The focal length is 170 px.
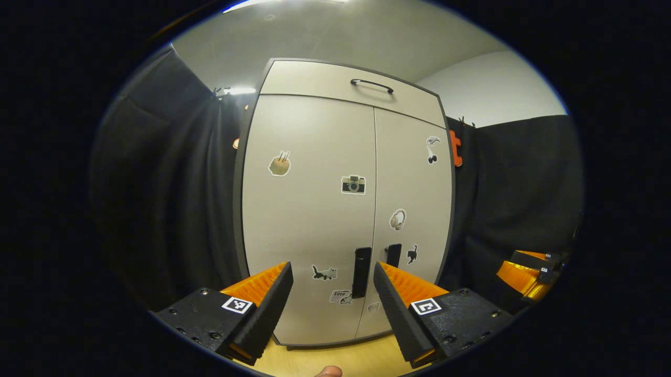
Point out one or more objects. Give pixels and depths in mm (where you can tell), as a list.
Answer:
- shoe cabinet [314,209]: 295 mm
- floor [335,358]

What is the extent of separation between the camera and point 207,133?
0.45m

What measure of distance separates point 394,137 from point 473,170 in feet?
2.52

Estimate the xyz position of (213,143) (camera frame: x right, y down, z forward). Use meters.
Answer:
(-0.431, -0.194, 0.459)

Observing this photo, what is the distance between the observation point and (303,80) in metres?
0.29

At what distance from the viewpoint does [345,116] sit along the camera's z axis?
31.5 centimetres

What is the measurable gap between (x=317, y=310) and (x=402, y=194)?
36.2 cm

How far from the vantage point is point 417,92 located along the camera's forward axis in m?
0.38

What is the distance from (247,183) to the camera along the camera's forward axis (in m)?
0.26

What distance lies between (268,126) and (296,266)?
0.30 m

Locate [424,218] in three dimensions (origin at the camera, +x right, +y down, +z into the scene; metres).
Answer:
(0.218, 0.076, 0.361)

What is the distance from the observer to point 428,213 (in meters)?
0.36

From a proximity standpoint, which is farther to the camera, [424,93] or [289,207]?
[424,93]

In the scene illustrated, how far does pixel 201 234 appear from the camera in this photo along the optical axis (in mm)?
394

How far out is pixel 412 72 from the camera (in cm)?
176.3

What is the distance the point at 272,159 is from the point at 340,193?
0.14m
